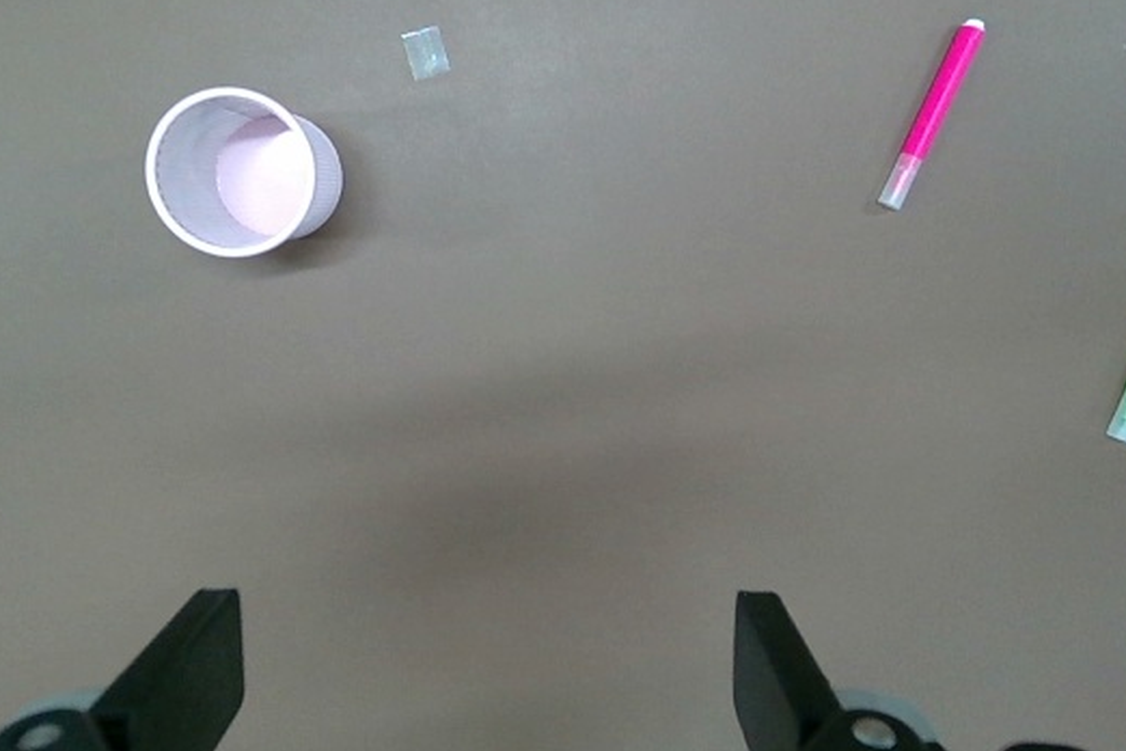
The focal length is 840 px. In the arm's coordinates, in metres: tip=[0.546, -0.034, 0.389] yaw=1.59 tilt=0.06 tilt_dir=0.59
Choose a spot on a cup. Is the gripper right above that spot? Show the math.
Cup: pixel (242, 175)
Where the gripper would land: (510, 308)
Error right in the image ≈ -0.166 m
Error up in the image ≈ 0.090 m
Image right, in the arm's axes = (cos(yaw), sin(yaw)) = (cos(1.59), sin(1.59)) = (-0.019, 1.000)
Image up, in the arm's axes = (-sin(yaw), cos(yaw)) = (-1.000, -0.019)
Move = error right · image right + error up · image up = -0.166 · (-0.019, 1.000) + 0.090 · (-1.000, -0.019) = (-0.087, -0.168) m
Target = tip + move = (0.546, -0.034) + (-0.087, -0.168) = (0.459, -0.202) m
Distance to move = √((-0.087)² + (-0.168)²) = 0.189 m
Lined up (within 0.02 m)? 0.189 ≥ 0.02, so no
